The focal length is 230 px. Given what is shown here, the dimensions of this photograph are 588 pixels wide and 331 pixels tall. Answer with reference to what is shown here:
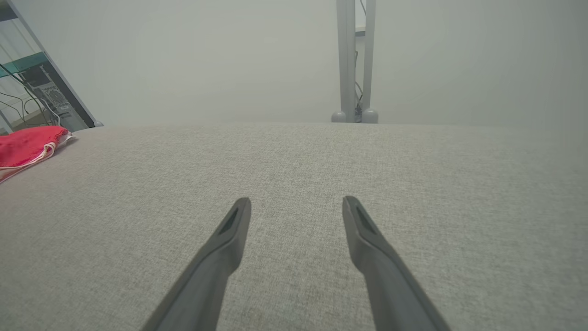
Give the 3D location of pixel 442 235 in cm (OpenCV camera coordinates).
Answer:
(9.2, 3.1, 13.8)

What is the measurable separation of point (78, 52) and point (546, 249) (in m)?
1.12

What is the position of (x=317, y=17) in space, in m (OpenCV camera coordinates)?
(0.049, -0.349, 0.467)

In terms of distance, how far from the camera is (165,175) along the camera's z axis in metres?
0.24

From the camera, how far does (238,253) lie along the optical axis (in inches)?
3.31

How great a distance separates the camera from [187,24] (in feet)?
1.80

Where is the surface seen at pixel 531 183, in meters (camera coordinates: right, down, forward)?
(0.178, -0.001, 0.162)

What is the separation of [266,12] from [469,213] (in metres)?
0.55

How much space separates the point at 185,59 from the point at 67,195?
0.52 meters

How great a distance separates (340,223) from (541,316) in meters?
0.11

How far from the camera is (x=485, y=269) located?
0.12 meters

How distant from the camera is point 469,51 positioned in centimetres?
42.9

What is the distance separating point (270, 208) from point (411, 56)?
489mm

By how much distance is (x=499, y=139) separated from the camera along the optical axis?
0.22 metres

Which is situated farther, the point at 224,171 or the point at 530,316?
the point at 224,171

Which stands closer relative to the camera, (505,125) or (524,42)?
(524,42)

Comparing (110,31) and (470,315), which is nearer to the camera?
(470,315)

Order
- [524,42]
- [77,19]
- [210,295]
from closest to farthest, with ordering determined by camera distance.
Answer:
1. [210,295]
2. [524,42]
3. [77,19]

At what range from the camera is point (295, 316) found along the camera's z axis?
11.5cm

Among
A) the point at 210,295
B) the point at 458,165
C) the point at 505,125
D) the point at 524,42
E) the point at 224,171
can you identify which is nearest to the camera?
the point at 210,295

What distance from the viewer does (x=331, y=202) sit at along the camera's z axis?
0.565 ft

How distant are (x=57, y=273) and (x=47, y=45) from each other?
1.01 meters

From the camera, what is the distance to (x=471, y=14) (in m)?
0.39
